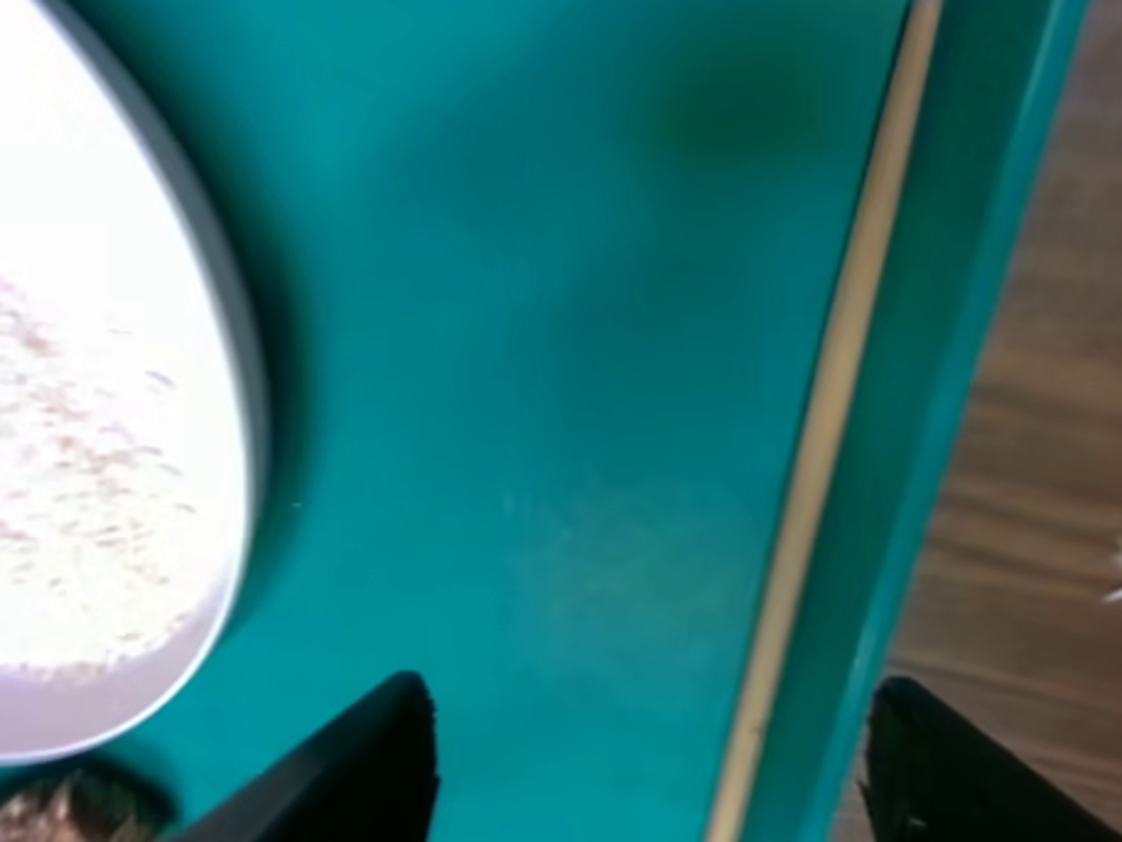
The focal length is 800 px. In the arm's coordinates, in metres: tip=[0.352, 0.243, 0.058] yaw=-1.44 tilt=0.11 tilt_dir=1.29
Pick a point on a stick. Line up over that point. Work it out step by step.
Stick: at (821, 450)
Going straight down, the gripper lands at: (684, 485)
Gap right in the picture ≈ 0.025 m
Gap up in the picture ≈ 0.009 m
Picture right, in the arm's axes = (cos(yaw), sin(yaw)) = (cos(-1.44), sin(-1.44)) = (0.130, -0.991)
Picture up, in the arm's axes = (-sin(yaw), cos(yaw)) = (0.991, 0.130)
Move = gap right × picture right + gap up × picture up = 0.025 × (0.130, -0.991) + 0.009 × (0.991, 0.130) = (0.012, -0.024) m
Goal = tip + move = (0.352, 0.243) + (0.012, -0.024) = (0.364, 0.219) m
Length of the move = √(0.012² + (-0.024)²) = 0.027 m
Lined up already (within 0.02 m)? 0.027 ≥ 0.02, so no
